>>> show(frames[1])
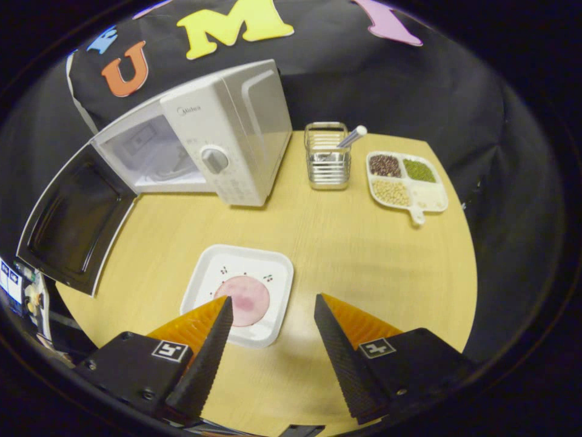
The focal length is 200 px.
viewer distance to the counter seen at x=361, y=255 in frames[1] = 26.7 cm
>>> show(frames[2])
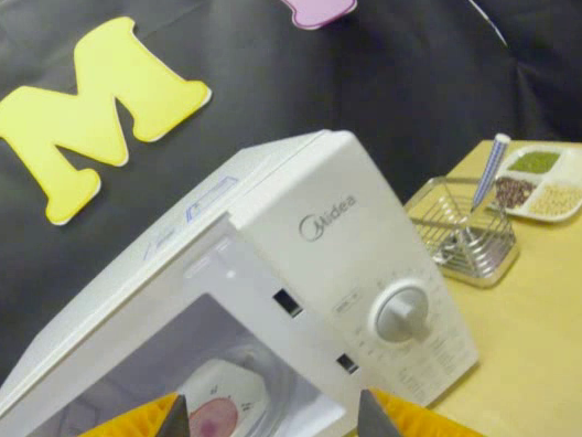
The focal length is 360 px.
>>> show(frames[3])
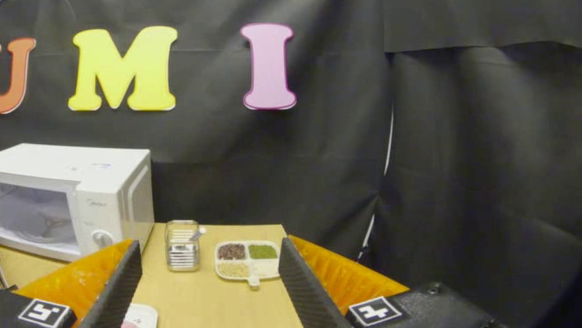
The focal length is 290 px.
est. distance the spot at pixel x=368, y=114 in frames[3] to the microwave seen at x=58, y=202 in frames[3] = 98.5 cm
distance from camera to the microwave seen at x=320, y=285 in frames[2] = 18.6 cm
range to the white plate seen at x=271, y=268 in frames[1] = 26.5 cm
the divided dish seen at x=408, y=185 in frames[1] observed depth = 31.6 cm
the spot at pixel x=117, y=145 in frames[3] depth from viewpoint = 72.6 cm
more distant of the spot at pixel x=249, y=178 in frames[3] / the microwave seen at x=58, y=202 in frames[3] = The spot at pixel x=249, y=178 in frames[3]
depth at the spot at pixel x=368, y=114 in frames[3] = 94.7 cm
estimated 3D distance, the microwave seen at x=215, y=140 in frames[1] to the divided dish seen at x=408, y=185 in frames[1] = 33.5 cm
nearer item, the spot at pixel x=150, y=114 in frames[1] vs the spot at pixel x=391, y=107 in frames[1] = The spot at pixel x=150, y=114 in frames[1]
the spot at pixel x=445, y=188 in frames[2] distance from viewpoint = 38.5 cm
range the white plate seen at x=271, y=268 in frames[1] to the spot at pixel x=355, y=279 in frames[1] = 12.1 cm
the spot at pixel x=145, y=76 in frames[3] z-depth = 70.8 cm
